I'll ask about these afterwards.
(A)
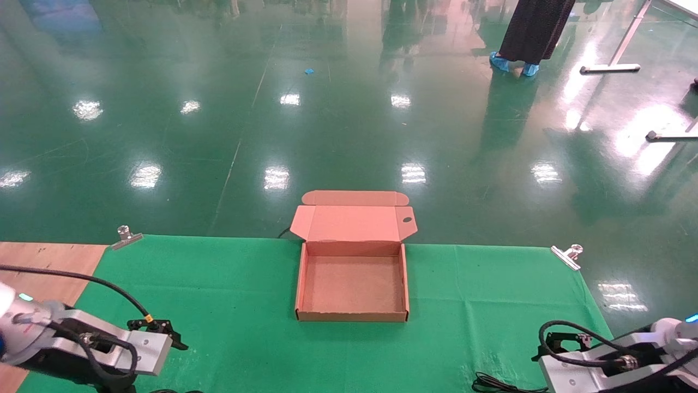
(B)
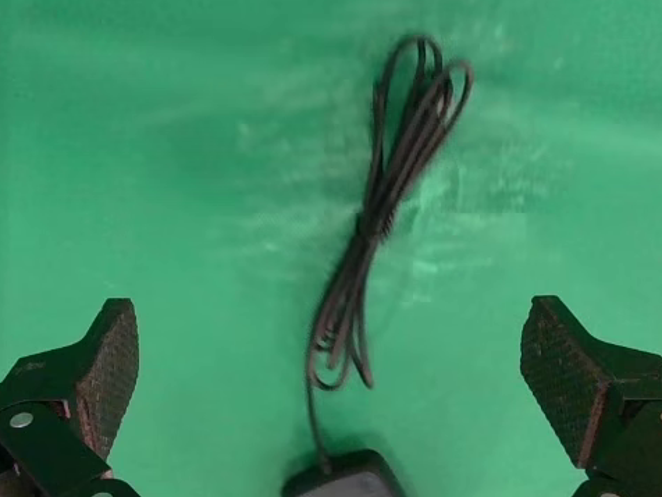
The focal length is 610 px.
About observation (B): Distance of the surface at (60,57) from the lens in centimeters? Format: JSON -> {"estimate_cm": 24.7}
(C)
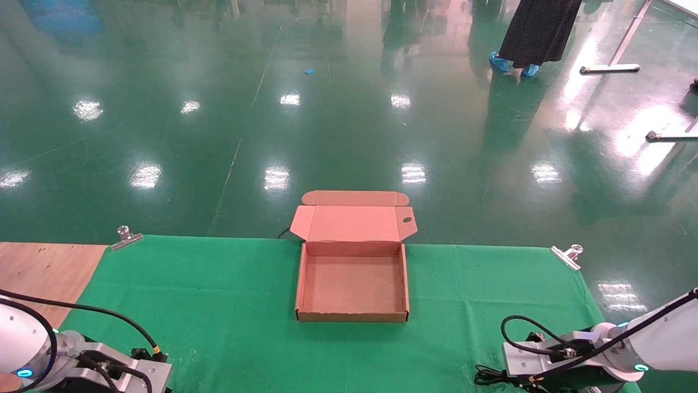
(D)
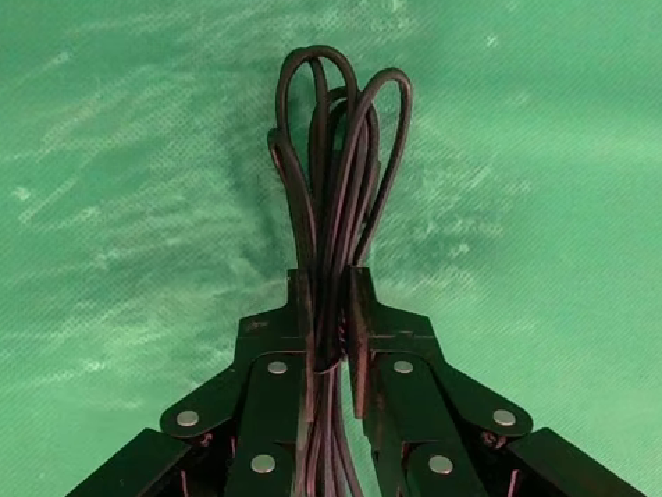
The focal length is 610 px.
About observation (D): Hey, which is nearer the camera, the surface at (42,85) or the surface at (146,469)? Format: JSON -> {"estimate": "surface at (146,469)"}
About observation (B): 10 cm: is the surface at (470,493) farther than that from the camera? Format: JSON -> {"estimate": true}
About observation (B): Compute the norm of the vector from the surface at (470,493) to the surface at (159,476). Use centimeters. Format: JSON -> {"estimate_cm": 15.4}
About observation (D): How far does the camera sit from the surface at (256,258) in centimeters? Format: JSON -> {"estimate_cm": 17.1}
